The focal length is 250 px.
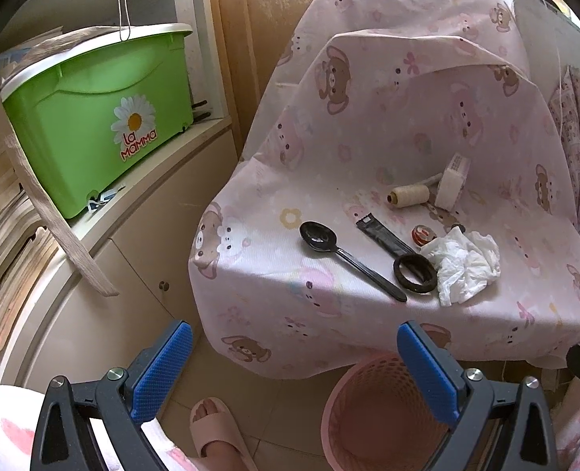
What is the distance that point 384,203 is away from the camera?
0.882ft

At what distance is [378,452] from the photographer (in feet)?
1.104

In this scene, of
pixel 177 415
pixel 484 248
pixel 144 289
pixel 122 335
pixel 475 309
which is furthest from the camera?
pixel 177 415

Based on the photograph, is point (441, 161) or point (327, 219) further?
point (441, 161)

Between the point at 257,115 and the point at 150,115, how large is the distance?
0.226 meters

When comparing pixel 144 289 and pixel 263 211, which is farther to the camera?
pixel 144 289

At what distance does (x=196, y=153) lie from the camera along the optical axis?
0.493 metres

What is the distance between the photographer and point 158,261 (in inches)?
16.62

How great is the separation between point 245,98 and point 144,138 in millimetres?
404

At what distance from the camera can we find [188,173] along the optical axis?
479mm

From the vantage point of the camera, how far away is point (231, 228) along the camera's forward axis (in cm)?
25.6

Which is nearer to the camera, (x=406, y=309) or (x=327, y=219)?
(x=406, y=309)

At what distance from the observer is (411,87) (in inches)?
9.46

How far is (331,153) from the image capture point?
0.318 meters

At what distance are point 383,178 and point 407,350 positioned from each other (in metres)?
0.263

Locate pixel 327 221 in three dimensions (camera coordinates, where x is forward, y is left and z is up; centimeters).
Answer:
(25.3, -3.9, 1.5)

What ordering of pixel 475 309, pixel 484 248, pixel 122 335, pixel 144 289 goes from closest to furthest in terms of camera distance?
pixel 475 309 < pixel 484 248 < pixel 122 335 < pixel 144 289

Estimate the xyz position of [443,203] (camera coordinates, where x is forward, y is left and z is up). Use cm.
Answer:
(24.7, -18.1, 4.1)

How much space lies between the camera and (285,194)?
291 mm

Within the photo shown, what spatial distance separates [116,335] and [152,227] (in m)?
0.207

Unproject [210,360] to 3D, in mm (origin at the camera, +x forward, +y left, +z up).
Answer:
(550, 208, -320)

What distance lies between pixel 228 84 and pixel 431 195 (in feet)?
2.165

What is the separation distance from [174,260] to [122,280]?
0.467 feet
